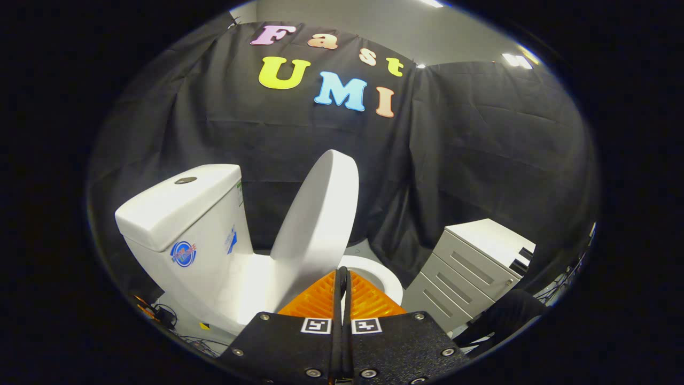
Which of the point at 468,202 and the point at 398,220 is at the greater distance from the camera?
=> point at 398,220
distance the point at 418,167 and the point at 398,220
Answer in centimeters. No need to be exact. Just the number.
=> 47
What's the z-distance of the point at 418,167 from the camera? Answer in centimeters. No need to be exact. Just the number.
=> 116
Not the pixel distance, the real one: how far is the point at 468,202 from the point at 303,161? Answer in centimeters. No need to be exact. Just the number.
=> 106
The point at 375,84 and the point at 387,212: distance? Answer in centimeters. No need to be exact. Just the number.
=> 118
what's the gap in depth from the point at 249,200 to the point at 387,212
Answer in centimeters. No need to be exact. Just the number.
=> 45
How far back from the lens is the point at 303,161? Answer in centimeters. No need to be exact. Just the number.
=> 99
